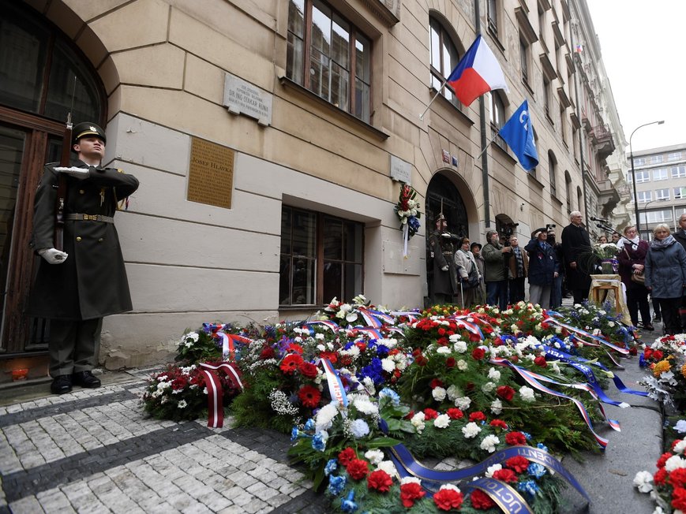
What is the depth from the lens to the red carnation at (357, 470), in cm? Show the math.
Opposite edges: (345, 469), (369, 469)
True span across the line of sight ≈ 9.0 cm
Span in pixels = 369 - 345 = 24 px
Focal length ≈ 380 px
Distance from the camera = focal length * true span / span in pixels = 380 * 9.0 / 24 = 142.5 cm
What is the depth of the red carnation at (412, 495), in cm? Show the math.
Opposite edges: (411, 481), (411, 507)
True span across the line of sight ≈ 9.3 cm
Span in pixels = 507 - 481 = 26 px
Distance from the camera = focal length * true span / span in pixels = 380 * 9.3 / 26 = 135.9 cm
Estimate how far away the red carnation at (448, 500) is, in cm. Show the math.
Opposite edges: (432, 498), (463, 498)
True span across the line of sight ≈ 10.8 cm
Span in pixels = 463 - 432 = 31 px
Distance from the camera = focal length * true span / span in pixels = 380 * 10.8 / 31 = 132.4 cm
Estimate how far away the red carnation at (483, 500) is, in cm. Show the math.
Opposite edges: (471, 504), (496, 504)
True span across the line of sight ≈ 8.8 cm
Span in pixels = 496 - 471 = 25 px
Distance from the camera = focal length * true span / span in pixels = 380 * 8.8 / 25 = 133.8 cm
